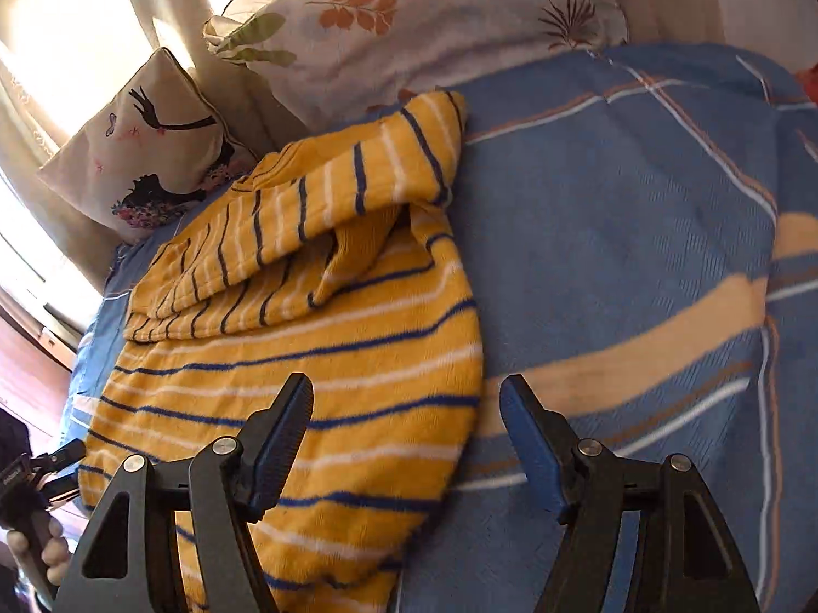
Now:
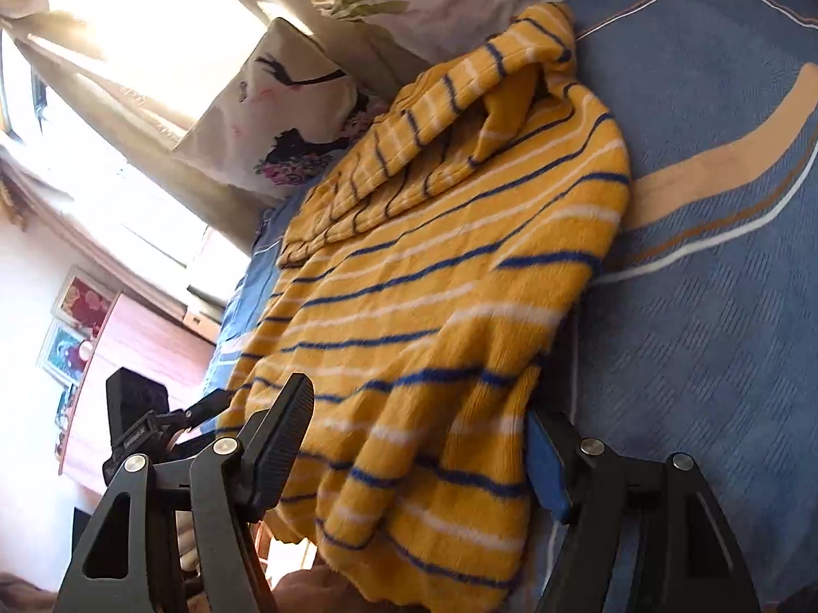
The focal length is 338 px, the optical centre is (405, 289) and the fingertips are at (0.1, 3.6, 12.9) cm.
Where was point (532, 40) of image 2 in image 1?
[406, 169]
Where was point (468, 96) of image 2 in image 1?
[318, 226]
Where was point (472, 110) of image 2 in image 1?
[320, 237]
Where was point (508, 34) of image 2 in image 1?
[383, 142]
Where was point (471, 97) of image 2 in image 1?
[320, 228]
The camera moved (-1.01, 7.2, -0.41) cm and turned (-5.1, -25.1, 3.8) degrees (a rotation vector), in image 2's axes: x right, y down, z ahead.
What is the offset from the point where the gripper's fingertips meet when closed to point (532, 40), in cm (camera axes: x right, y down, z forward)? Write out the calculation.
Same point in image 1: (406, 169)
Lens distortion: too large to triangulate
Depth by eye ≈ 15.8 cm
Right of the camera ≈ 7.9 cm
Down from the camera ≈ -15.6 cm
From the fingertips = (right, down, depth) - fingertips = (7.9, -15.6, 15.8) - (0.1, 3.6, 12.9) = (7.8, -19.2, 2.9) cm
If I closed now, would that point be between the fingertips? no
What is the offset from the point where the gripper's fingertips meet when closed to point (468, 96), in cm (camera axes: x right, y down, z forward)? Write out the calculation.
Same point in image 1: (318, 226)
Lens distortion: too large to triangulate
Depth by eye ≈ 18.8 cm
Right of the camera ≈ 4.0 cm
Down from the camera ≈ -12.4 cm
From the fingertips = (right, down, depth) - fingertips = (4.0, -12.4, 18.8) - (0.1, 3.6, 12.9) = (3.9, -16.0, 5.9) cm
If I closed now, would that point be between the fingertips? no
